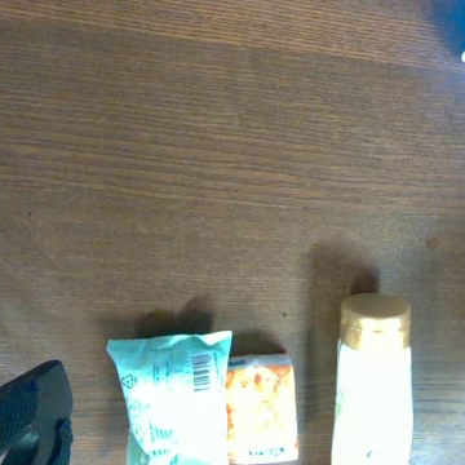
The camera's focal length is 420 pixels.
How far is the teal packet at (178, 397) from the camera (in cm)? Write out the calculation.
True size ≈ 6.4 cm
Endpoints: (125, 397), (225, 397)
Size in the image = 225 − 125 = 100 px
Distance from the camera = focal length × true size / size in the image = 420 × 6.4 / 100 = 26.9 cm
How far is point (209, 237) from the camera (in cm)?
29.4
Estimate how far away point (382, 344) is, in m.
0.248
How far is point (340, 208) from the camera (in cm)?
30.5
